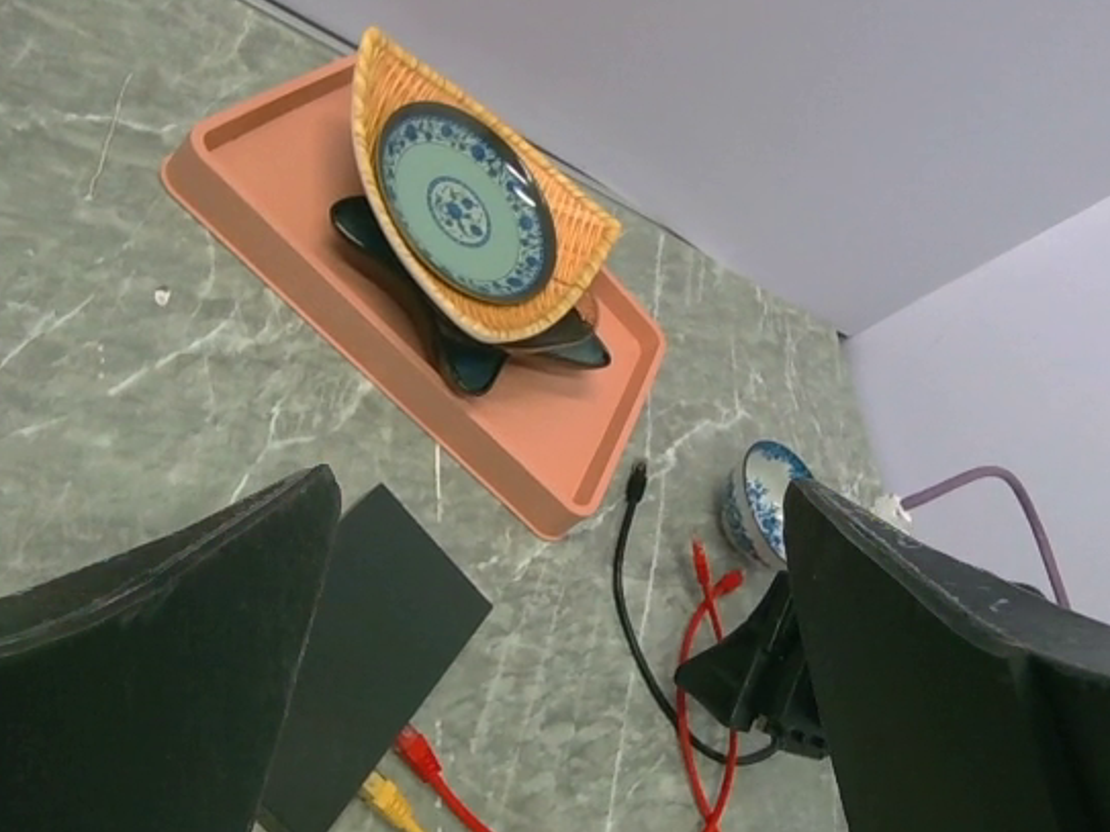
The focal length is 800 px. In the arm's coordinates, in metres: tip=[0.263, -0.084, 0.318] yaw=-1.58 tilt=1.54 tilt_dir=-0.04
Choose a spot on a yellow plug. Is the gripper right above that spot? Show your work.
Yellow plug: pixel (379, 790)
Spot straight below the gripper: (98, 760)
Offset right in the picture ≈ 0.125 m
Offset up in the picture ≈ 0.003 m
Picture right, in the arm's axes = (cos(yaw), sin(yaw)) = (cos(-1.58), sin(-1.58)) = (-0.009, -1.000)
Picture up, in the arm's axes = (-sin(yaw), cos(yaw)) = (1.000, -0.009)
Move = offset right × picture right + offset up × picture up = 0.125 × (-0.009, -1.000) + 0.003 × (1.000, -0.009) = (0.002, -0.125) m
Goal = tip + move = (0.263, -0.084) + (0.002, -0.125) = (0.265, -0.209) m
Distance to move = √(0.002² + (-0.125)²) = 0.125 m
Lined up (within 0.02 m)? 0.125 ≥ 0.02, so no
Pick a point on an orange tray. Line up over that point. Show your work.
Orange tray: pixel (260, 170)
Spot straight below the gripper: (98, 760)
Offset right in the picture ≈ -0.030 m, ignoring height (the point only appears right of the landing spot because of the viewpoint)
Offset up in the picture ≈ 0.343 m
Picture right, in the arm's axes = (cos(yaw), sin(yaw)) = (cos(-1.58), sin(-1.58)) = (-0.009, -1.000)
Picture up, in the arm's axes = (-sin(yaw), cos(yaw)) = (1.000, -0.009)
Move = offset right × picture right + offset up × picture up = -0.030 × (-0.009, -1.000) + 0.343 × (1.000, -0.009) = (0.343, 0.027) m
Goal = tip + move = (0.263, -0.084) + (0.343, 0.027) = (0.606, -0.057) m
Distance to move = √(0.343² + 0.027²) = 0.344 m
Lined up already (within 0.02 m)? 0.344 ≥ 0.02, so no
